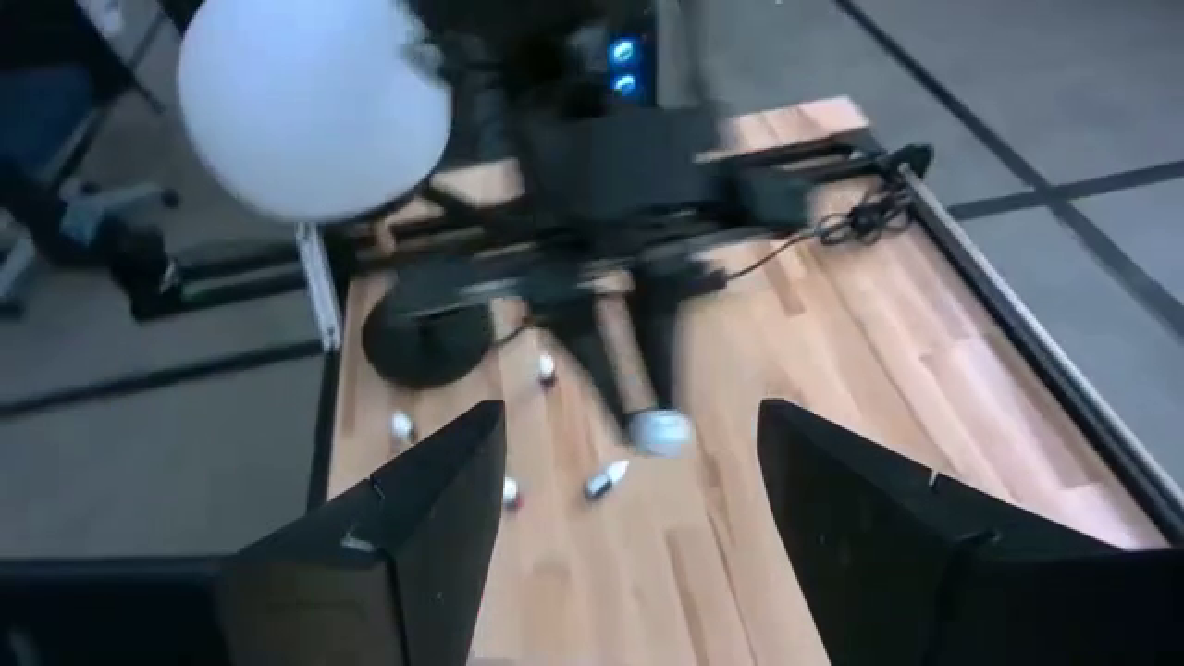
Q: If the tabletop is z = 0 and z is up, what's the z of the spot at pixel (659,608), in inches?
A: It's 0.0 inches up.
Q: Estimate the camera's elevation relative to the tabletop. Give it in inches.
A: It's 21.6 inches up.
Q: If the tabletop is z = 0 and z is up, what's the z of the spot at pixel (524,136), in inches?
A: Its height is 16.1 inches.
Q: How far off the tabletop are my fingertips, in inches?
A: I'd estimate 17.8 inches.
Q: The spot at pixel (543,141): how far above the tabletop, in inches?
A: It's 16.1 inches up.
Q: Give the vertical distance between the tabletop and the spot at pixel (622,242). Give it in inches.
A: Its height is 14.7 inches.
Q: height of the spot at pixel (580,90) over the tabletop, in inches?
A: Its height is 16.4 inches.
